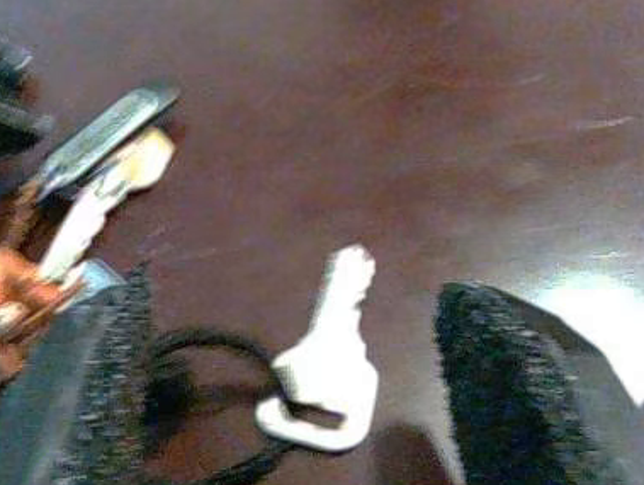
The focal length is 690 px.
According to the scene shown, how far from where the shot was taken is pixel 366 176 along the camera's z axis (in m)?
0.173

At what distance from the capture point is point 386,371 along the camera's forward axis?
142 millimetres

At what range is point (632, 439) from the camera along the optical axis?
0.077m

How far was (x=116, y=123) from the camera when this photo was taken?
0.180 meters

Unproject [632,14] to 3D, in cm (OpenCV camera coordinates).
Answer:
(8.8, -6.5, 20.7)

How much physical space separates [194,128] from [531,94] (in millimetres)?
90

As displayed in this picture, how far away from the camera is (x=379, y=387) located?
14.0cm

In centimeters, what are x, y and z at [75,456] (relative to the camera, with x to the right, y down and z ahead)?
(-2.5, 2.2, 6.8)

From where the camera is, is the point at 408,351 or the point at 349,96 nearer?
the point at 408,351

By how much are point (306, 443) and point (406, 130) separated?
8.6 cm

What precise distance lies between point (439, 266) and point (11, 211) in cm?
11.1

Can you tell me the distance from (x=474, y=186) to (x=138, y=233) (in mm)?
83

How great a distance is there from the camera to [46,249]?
0.170m

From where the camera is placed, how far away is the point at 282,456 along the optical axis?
0.134 meters

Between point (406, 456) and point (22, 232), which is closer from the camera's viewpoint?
point (406, 456)

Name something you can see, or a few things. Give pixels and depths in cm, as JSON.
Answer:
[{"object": "single silver key", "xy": [323, 353], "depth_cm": 14.4}]

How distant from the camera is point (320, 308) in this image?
5.92 inches

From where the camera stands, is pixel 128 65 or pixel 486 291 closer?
pixel 486 291
